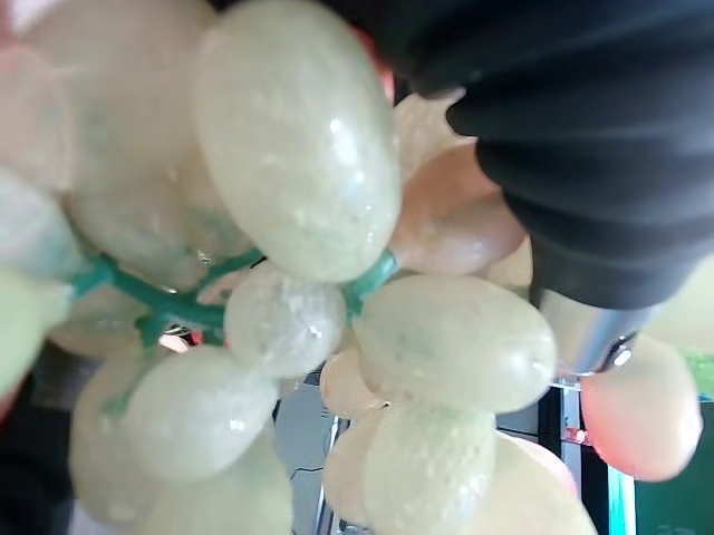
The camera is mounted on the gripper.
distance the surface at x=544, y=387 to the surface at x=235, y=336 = 6.3 centimeters.
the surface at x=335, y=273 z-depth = 6.4 centimeters.
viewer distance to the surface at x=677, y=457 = 8.5 centimeters.
